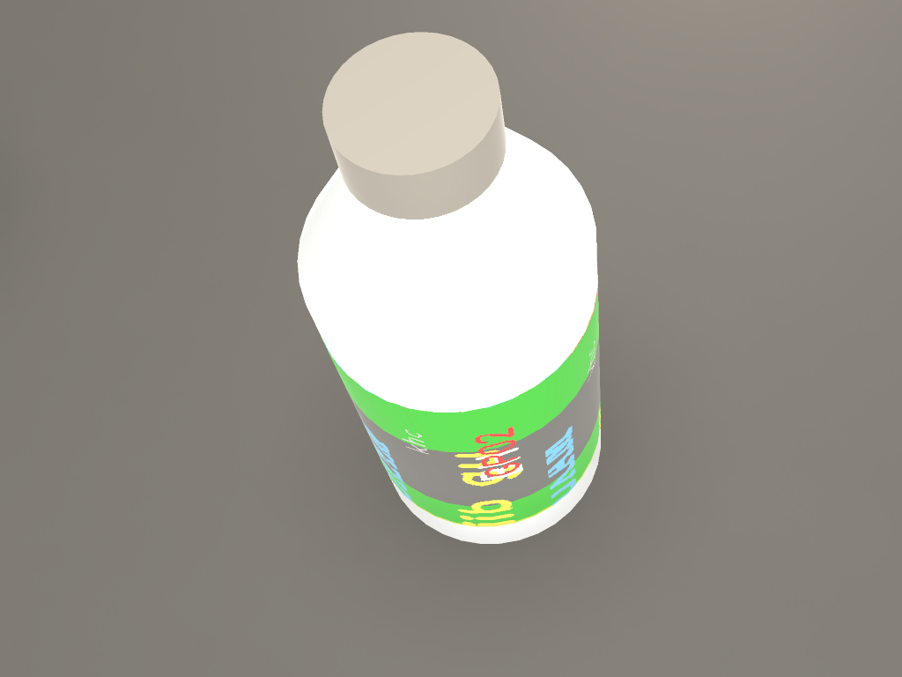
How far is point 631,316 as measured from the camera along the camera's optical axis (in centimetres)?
33.4

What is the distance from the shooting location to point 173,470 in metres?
0.329

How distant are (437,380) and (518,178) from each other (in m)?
0.041

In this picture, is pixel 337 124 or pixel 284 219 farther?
pixel 284 219

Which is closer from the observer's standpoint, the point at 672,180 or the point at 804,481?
the point at 804,481

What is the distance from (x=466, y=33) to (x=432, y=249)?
0.209 metres

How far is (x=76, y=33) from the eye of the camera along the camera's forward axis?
1.357 feet

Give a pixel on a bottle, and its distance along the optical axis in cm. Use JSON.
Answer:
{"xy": [456, 291], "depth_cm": 20.6}

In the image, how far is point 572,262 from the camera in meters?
0.218

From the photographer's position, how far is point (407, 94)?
0.628ft

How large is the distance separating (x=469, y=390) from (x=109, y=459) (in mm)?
154

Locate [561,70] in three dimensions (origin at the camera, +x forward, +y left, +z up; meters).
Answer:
(0.378, -0.037, 0.088)

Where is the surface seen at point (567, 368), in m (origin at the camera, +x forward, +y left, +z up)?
(0.236, -0.024, -0.006)

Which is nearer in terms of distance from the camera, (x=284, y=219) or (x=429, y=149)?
(x=429, y=149)

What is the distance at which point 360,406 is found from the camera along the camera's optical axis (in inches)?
9.95

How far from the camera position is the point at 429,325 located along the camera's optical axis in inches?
8.28

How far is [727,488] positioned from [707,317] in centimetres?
5.2

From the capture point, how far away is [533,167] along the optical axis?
0.214 meters
